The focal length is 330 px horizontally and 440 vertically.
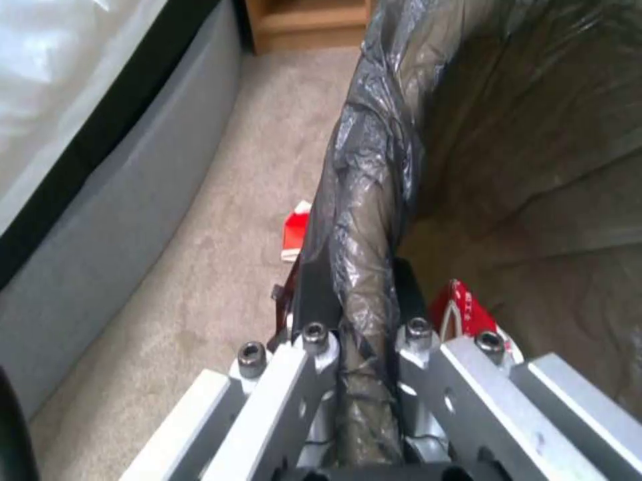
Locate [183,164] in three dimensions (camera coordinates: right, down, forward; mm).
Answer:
(-299, -133, 720)

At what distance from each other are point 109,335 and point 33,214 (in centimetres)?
26.1

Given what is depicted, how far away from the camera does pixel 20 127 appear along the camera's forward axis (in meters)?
0.41

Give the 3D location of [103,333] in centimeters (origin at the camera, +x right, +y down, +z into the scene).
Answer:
(-43.2, 13.4, 64.9)

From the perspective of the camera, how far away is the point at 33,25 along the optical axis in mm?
403

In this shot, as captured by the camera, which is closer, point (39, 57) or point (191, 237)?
point (39, 57)

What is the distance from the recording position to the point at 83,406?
580 mm

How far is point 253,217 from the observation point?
750 mm

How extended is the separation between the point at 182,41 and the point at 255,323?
1.630 ft

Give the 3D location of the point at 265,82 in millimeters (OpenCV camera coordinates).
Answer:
(-170, -384, 1031)

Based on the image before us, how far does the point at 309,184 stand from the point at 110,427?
524 mm

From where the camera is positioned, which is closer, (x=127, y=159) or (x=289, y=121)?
(x=127, y=159)

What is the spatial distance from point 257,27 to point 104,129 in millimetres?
710

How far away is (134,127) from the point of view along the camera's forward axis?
60.4 cm

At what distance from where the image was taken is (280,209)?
0.75 metres

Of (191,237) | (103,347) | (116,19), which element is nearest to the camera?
(116,19)

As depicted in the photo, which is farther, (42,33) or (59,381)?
(59,381)

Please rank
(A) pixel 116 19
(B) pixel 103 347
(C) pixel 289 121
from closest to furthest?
(A) pixel 116 19 < (B) pixel 103 347 < (C) pixel 289 121

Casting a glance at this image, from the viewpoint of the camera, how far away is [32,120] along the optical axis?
0.42 m

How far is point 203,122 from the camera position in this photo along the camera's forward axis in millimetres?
779

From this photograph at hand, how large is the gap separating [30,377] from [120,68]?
40.4 cm

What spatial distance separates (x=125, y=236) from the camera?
600mm

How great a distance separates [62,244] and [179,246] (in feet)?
0.86
